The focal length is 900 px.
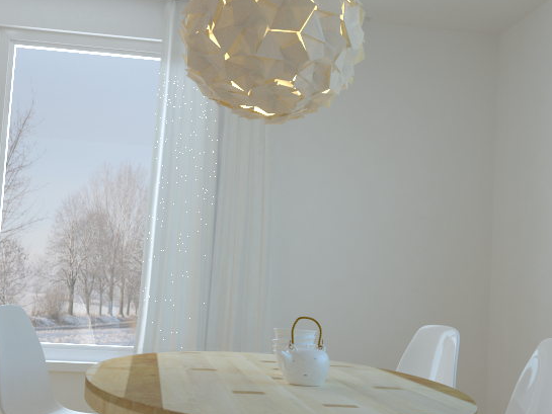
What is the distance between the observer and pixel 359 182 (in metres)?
5.46

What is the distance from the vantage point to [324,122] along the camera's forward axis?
17.9 ft

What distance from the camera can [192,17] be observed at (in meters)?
2.98

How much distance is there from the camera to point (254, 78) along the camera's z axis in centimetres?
288

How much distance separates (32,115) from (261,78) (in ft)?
9.26

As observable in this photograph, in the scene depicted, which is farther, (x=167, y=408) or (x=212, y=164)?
(x=212, y=164)

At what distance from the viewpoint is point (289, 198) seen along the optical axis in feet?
17.7

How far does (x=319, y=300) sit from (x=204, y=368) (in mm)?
2275

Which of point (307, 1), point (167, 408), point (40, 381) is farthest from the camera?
point (40, 381)

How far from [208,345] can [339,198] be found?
3.88 feet

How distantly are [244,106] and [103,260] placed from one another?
97.8 inches

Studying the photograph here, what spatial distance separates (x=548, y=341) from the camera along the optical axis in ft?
10.4

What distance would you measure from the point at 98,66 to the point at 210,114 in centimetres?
74

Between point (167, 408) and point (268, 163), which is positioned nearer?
point (167, 408)

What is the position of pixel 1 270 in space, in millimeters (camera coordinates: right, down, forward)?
(-1584, 368, 5218)

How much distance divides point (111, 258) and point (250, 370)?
2.33 meters

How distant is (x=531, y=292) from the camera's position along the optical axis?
194 inches

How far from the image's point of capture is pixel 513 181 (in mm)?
5283

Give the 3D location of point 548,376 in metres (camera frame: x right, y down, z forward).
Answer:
(0.96, 0.59, 3.12)

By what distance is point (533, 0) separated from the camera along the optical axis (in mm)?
4970

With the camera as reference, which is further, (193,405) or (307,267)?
(307,267)

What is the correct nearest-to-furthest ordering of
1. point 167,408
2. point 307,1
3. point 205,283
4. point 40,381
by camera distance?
point 167,408 → point 307,1 → point 40,381 → point 205,283

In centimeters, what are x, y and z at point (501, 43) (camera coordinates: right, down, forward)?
(142, -103, 561)
